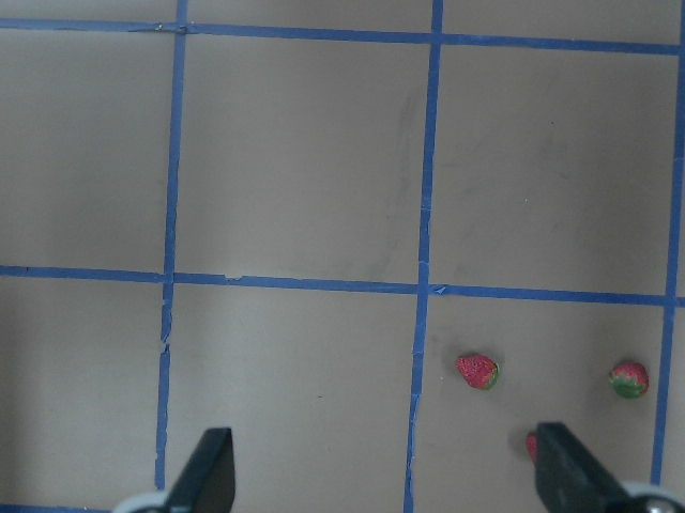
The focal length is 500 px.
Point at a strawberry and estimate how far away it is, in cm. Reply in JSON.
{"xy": [478, 369], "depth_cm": 45.1}
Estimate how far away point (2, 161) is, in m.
0.472
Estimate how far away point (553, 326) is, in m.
0.474
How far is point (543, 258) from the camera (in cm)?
47.1
